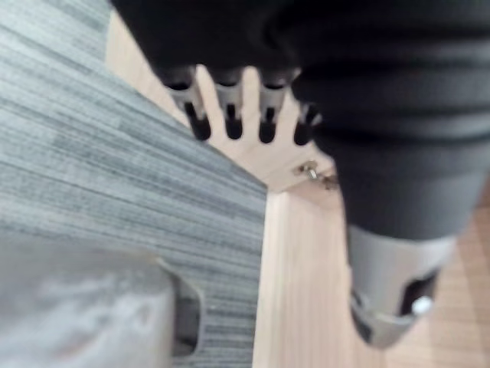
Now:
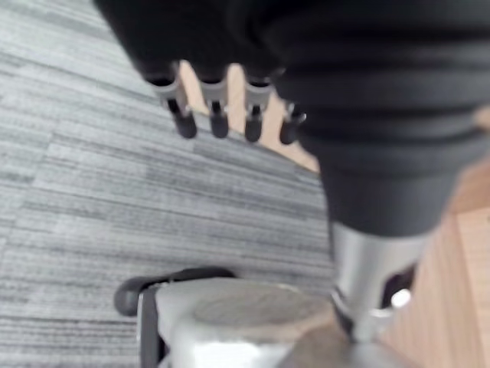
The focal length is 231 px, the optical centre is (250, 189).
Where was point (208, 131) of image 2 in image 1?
[141, 112]
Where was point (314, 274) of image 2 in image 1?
[234, 272]
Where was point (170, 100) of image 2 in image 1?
on the gripper
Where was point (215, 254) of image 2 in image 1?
[124, 239]
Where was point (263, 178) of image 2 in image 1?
[195, 170]
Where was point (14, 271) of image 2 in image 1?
out of view
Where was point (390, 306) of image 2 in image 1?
on the gripper
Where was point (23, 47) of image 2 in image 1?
out of view
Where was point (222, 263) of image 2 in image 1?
[131, 250]
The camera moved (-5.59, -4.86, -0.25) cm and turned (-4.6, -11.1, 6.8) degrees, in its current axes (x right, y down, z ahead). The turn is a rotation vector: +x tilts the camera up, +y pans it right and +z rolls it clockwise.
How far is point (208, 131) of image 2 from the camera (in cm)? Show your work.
Match in image 1: (141, 112)
Lens distortion: small
With the camera's turn undone = (141, 112) rotated by (4.6, 11.1, -6.8) degrees = (181, 108)
Parallax in x = 181 - 208 = -27 px
Pixels from centre = 181 - 250 = -69 px
Depth = (focal length * move right - pixels from centre * move ahead) / parallax = (231 * (-5.59) - (-69) * (-0.25)) / (-27) = (-1291.29 - 17.25) / (-27) = -1308.54 / (-27) = 48.5 cm
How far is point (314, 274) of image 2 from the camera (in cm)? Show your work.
Match in image 1: (234, 272)
Lens distortion: small
With the camera's turn undone = (234, 272) rotated by (4.6, 11.1, -6.8) degrees = (287, 251)
Parallax in x = 287 - 314 = -27 px
Pixels from centre = 287 - 250 = 37 px
Depth = (focal length * move right - pixels from centre * move ahead) / parallax = (231 * (-5.59) - 37 * (-0.25)) / (-27) = (-1291.29 - (-9.25)) / (-27) = -1282.04 / (-27) = 47.5 cm
